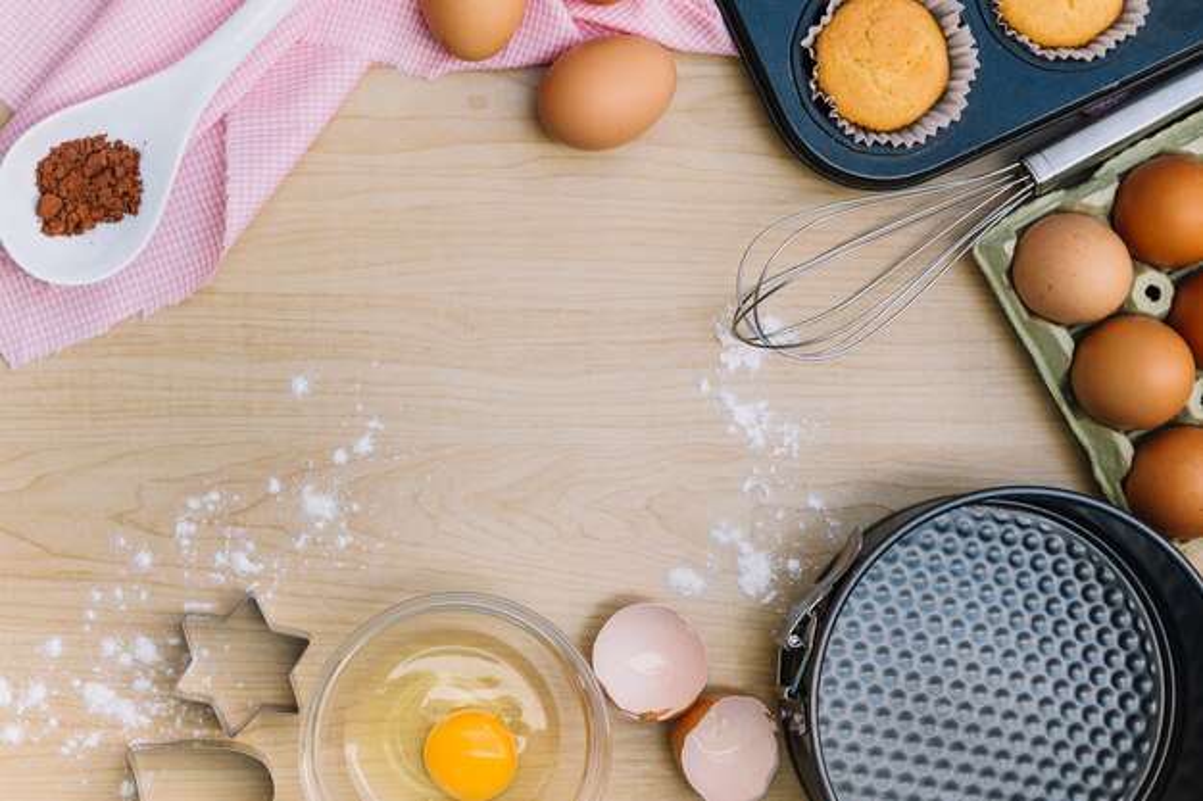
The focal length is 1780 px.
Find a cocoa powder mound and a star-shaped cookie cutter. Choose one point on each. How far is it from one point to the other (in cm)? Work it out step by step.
Cocoa powder mound: at (89, 185), depth ≈ 71.8 cm
Star-shaped cookie cutter: at (216, 680), depth ≈ 71.4 cm
Gap across the image ≈ 20.6 cm
Depth gap = 71.8 - 71.4 = 0.4 cm
Distance = √(gap across the image² + depth gap²) = √(20.6² + 0.4²) = 20.6 cm
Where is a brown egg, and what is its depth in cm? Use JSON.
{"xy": [606, 91], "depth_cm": 70.3}
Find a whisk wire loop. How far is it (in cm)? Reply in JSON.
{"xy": [898, 298], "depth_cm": 74.6}
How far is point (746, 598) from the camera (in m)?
0.736
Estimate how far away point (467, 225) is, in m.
0.731
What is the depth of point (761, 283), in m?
0.731
